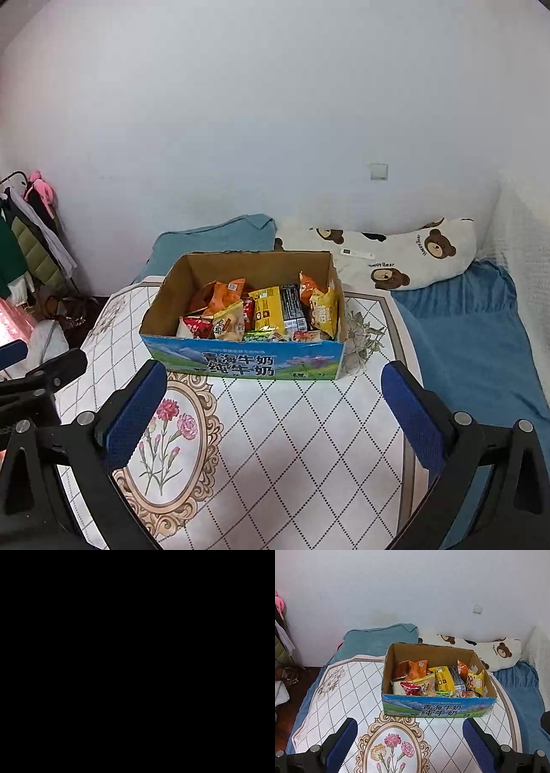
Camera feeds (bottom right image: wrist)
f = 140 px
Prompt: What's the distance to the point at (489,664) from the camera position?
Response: 104.3 cm

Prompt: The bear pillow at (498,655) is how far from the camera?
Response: 104.6 cm

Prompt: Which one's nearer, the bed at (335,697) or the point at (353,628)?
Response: the bed at (335,697)

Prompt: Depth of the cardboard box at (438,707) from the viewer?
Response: 35.2 cm

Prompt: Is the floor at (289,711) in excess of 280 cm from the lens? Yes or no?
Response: no

